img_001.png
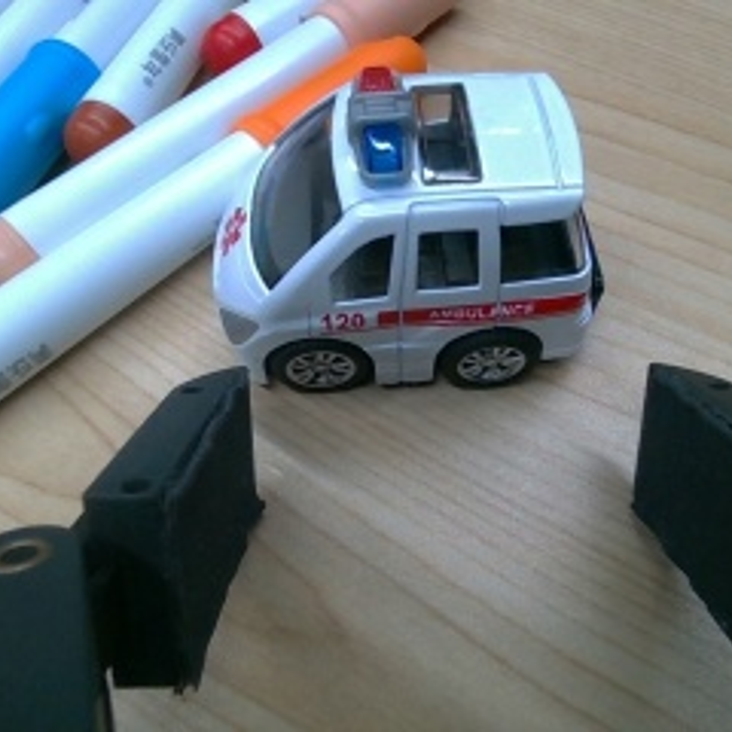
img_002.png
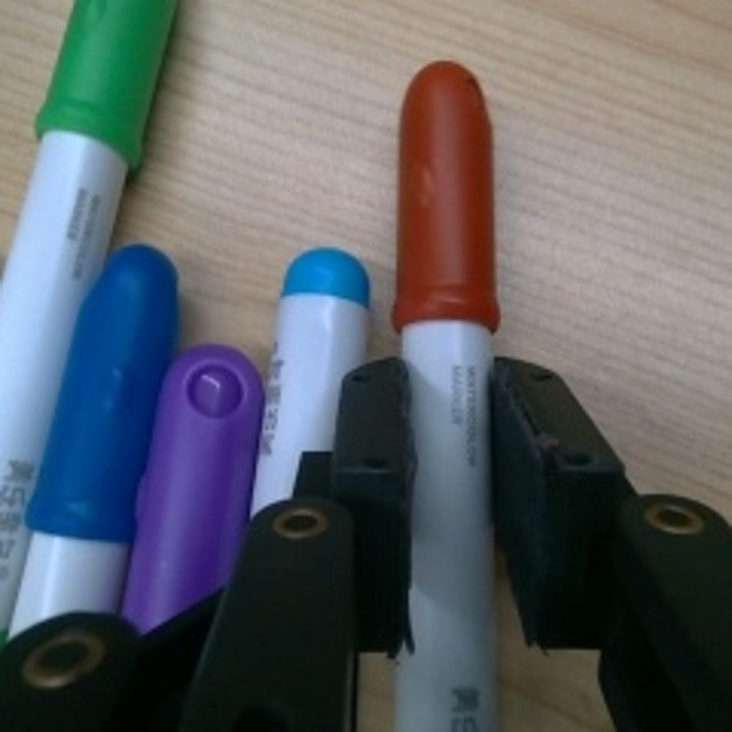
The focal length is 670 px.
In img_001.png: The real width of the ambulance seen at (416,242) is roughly 58mm.
